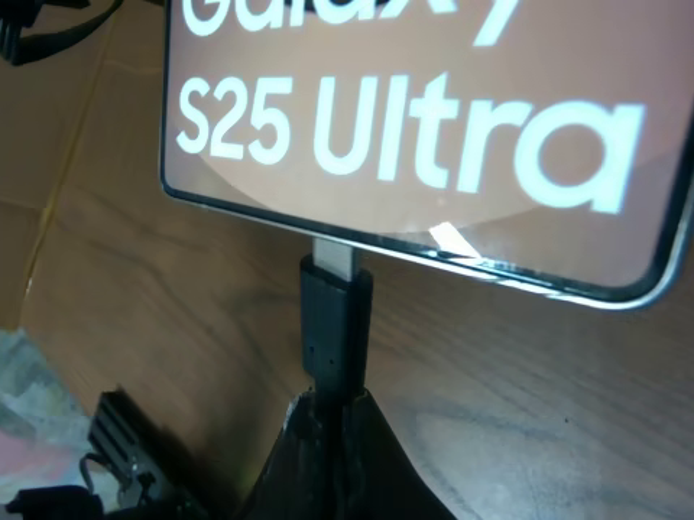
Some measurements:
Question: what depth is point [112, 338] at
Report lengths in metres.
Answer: 0.566 metres

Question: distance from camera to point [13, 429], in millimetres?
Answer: 813 millimetres

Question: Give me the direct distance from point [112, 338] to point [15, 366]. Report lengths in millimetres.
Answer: 371 millimetres

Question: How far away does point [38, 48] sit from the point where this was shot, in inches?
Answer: 5.6 inches

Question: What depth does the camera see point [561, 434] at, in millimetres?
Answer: 270 millimetres

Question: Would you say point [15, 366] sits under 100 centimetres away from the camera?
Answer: Yes

